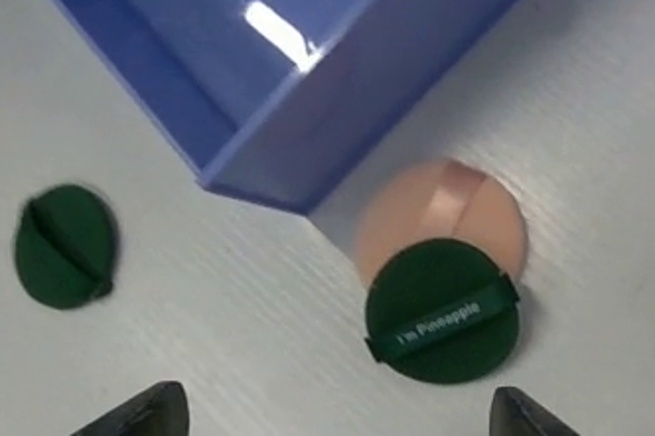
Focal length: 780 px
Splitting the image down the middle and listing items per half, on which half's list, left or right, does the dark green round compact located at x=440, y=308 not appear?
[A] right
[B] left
[B]
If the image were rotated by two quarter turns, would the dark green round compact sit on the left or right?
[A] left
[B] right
[A]
